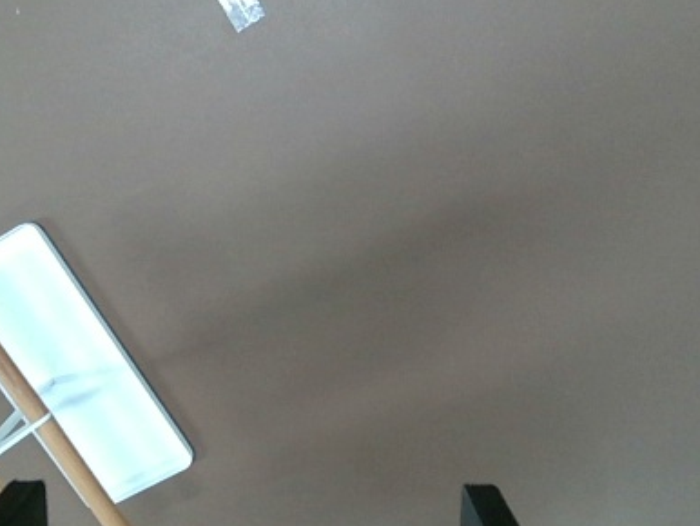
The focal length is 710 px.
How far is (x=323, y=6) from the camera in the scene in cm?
48.6

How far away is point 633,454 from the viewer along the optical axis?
1.930 feet

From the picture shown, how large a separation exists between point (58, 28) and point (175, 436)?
0.331 meters

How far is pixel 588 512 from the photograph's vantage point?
603 mm

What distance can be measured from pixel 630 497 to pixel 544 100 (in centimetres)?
33.4

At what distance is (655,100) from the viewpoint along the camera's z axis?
0.509 metres

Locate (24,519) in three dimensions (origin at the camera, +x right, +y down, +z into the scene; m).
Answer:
(-0.064, 0.051, 0.136)

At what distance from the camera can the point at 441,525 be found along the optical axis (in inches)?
23.83

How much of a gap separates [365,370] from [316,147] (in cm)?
18.1

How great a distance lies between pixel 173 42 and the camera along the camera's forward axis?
0.491 metres

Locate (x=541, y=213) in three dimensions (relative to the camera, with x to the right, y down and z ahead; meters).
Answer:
(0.141, -0.037, 0.531)

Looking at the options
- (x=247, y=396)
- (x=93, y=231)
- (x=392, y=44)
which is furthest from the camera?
(x=247, y=396)

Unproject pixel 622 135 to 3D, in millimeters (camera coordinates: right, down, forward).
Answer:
(196, -92, 516)

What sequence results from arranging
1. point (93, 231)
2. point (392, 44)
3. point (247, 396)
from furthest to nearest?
point (247, 396)
point (93, 231)
point (392, 44)

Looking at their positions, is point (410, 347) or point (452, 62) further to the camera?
point (410, 347)

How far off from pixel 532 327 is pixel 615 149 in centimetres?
14.6

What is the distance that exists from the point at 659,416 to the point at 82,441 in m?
0.468

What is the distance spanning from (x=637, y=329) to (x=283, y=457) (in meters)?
0.298

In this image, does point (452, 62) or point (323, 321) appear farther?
point (323, 321)

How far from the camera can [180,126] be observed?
1.666 feet

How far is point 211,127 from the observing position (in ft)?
1.669

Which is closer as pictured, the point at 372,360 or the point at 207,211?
the point at 207,211

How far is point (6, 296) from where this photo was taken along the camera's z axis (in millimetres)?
542
